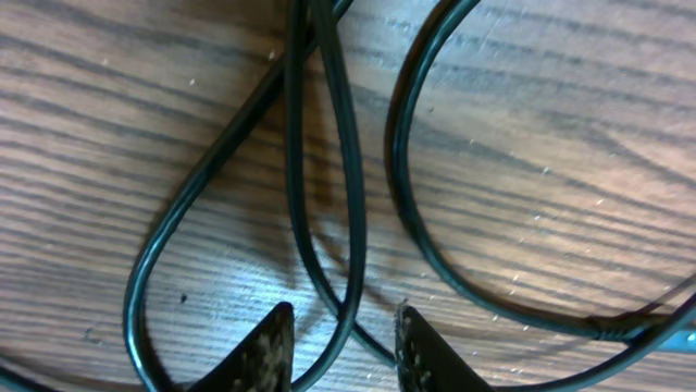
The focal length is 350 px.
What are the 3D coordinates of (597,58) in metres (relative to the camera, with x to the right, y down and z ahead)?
(0.062, -0.035, 0.087)

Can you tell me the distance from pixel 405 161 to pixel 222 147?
46mm

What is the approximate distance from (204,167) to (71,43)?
0.124ft

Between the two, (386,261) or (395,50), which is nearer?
(395,50)

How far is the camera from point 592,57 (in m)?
0.087

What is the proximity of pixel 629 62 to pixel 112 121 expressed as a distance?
12.8 cm

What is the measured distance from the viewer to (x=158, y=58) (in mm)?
79

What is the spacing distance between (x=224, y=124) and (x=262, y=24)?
25 millimetres

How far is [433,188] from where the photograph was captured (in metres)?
0.097

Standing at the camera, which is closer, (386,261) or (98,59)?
(98,59)

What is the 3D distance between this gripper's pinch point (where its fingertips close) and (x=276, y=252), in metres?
0.027

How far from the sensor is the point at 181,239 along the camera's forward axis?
0.314 ft

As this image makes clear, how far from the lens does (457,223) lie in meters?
0.102

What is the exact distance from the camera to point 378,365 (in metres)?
0.119

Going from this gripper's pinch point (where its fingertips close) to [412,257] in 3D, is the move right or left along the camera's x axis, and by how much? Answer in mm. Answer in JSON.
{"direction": "right", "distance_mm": 20}

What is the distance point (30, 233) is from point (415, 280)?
0.106m

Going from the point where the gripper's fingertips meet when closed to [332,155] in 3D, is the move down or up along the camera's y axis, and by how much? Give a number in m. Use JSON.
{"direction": "up", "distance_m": 0.044}

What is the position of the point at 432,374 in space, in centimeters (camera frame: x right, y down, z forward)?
(1.4, 3.0, 6.0)

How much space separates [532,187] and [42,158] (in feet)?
0.416

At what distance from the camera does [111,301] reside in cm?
10.1

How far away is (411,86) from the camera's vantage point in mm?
85

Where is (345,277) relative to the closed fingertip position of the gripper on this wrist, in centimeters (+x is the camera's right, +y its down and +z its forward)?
(0.0, -1.0, 1.0)

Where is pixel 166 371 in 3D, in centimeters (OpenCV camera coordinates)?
(-5.9, 5.6, 11.3)

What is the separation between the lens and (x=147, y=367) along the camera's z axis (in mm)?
109
